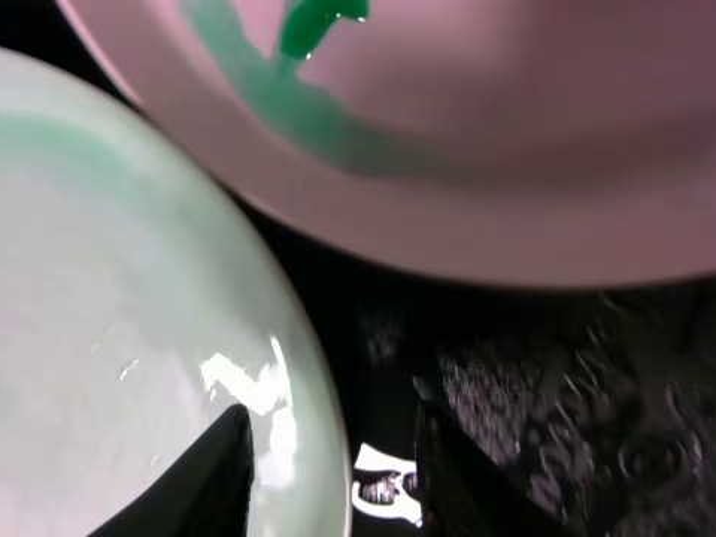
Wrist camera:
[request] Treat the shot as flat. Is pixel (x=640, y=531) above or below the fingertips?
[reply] below
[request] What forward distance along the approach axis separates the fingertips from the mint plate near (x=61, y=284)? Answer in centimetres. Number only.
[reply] 3.7
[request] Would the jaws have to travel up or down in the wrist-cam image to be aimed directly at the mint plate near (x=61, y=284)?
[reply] up
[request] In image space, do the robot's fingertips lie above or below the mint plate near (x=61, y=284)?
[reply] below
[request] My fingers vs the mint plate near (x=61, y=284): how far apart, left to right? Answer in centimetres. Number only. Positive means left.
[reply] 6.7
